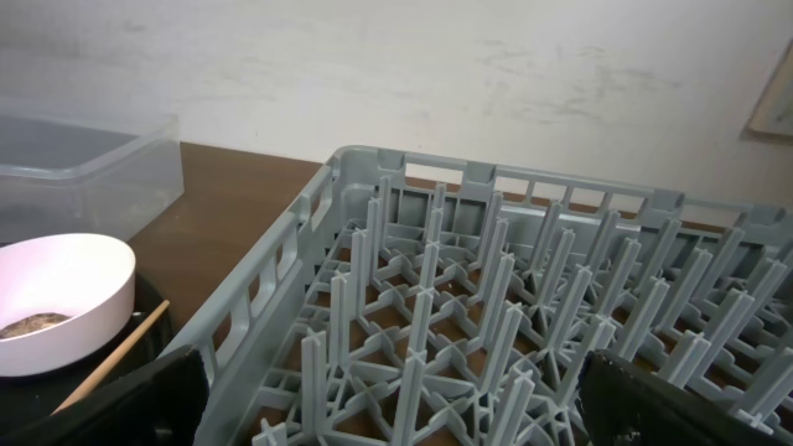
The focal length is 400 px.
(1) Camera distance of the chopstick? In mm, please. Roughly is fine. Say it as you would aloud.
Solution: Two hundred fifty-one millimetres
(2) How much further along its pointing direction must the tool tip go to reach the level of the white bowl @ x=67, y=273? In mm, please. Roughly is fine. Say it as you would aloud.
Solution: Two hundred two millimetres
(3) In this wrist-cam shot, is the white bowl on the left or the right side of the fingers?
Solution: Left
